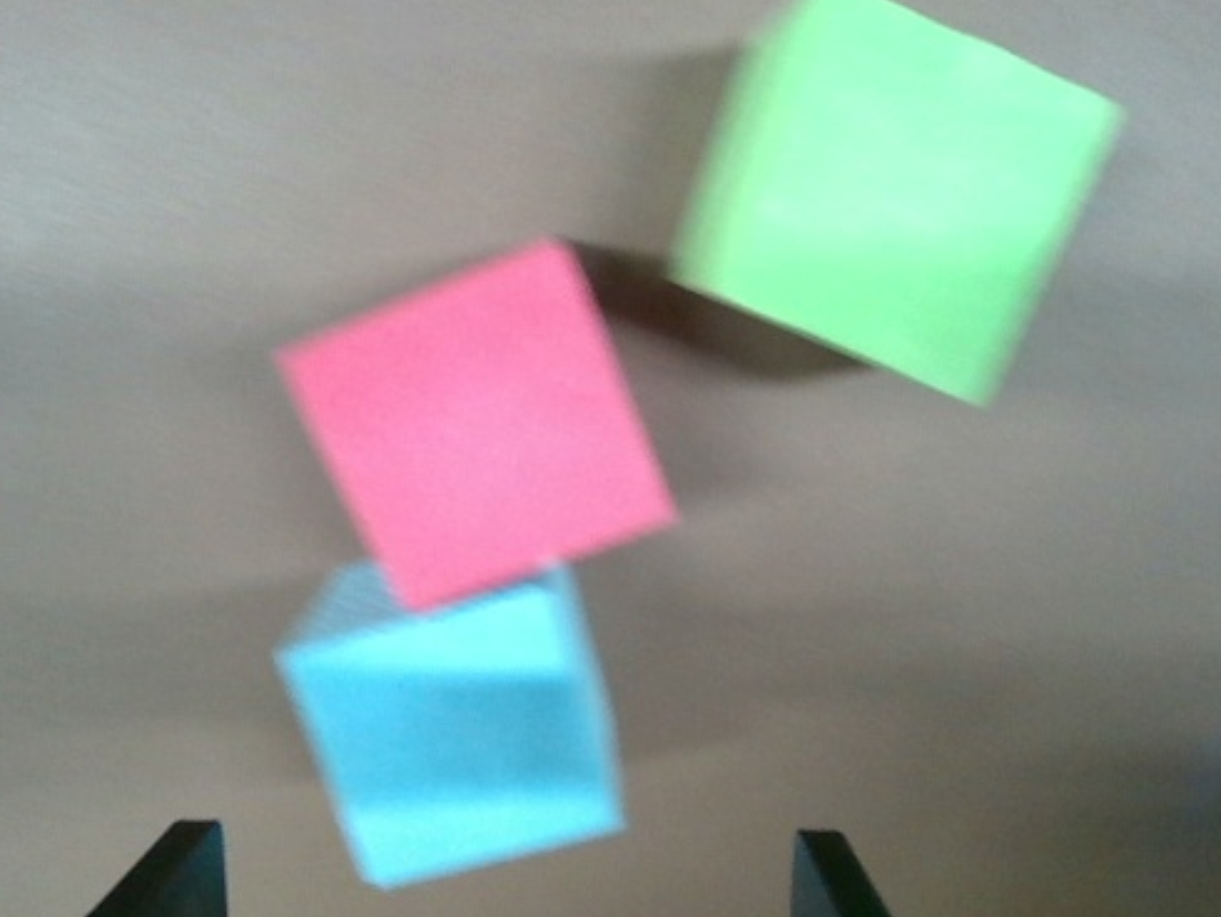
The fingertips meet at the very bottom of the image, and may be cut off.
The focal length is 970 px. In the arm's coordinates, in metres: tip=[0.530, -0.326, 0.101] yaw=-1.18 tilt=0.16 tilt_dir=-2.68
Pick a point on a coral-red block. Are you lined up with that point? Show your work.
Coral-red block: at (477, 417)
Spot straight below the gripper: (521, 741)
Gap right in the image ≈ -0.006 m
Gap up in the image ≈ 0.073 m
Image right, in the arm's axes = (cos(yaw), sin(yaw)) = (cos(-1.18), sin(-1.18)) = (0.381, -0.925)
Image up, in the arm's axes = (-sin(yaw), cos(yaw)) = (0.925, 0.381)
Move = gap right × image right + gap up × image up = -0.006 × (0.381, -0.925) + 0.073 × (0.925, 0.381) = (0.065, 0.033) m
New position = tip + move = (0.530, -0.326) + (0.065, 0.033) = (0.595, -0.293) m
Length of the move = √(0.065² + 0.033²) = 0.073 m
Lined up (within 0.02 m)? 0.073 ≥ 0.02, so no
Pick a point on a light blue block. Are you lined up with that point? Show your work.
Light blue block: at (467, 731)
Spot straight below the gripper: (521, 741)
Gap right in the image ≈ -0.012 m
Gap up in the image ≈ 0.003 m
Image right, in the arm's axes = (cos(yaw), sin(yaw)) = (cos(-1.18), sin(-1.18)) = (0.381, -0.925)
Image up, in the arm's axes = (-sin(yaw), cos(yaw)) = (0.925, 0.381)
Move = gap right × image right + gap up × image up = -0.012 × (0.381, -0.925) + 0.003 × (0.925, 0.381) = (-0.002, 0.012) m
New position = tip + move = (0.530, -0.326) + (-0.002, 0.012) = (0.528, -0.314) m
Length of the move = √((-0.002)² + 0.012²) = 0.012 m
Lined up (within 0.02 m)? 0.012 < 0.02, so yes
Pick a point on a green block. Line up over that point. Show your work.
Green block: at (893, 183)
Spot straight below the gripper: (521, 741)
Gap right in the image ≈ 0.074 m
Gap up in the image ≈ 0.116 m
Image right, in the arm's axes = (cos(yaw), sin(yaw)) = (cos(-1.18), sin(-1.18)) = (0.381, -0.925)
Image up, in the arm's axes = (-sin(yaw), cos(yaw)) = (0.925, 0.381)
Move = gap right × image right + gap up × image up = 0.074 × (0.381, -0.925) + 0.116 × (0.925, 0.381) = (0.135, -0.024) m
New position = tip + move = (0.530, -0.326) + (0.135, -0.024) = (0.665, -0.350) m
Length of the move = √(0.135² + (-0.024)²) = 0.137 m
Already lined up (within 0.02 m)? 0.137 ≥ 0.02, so no
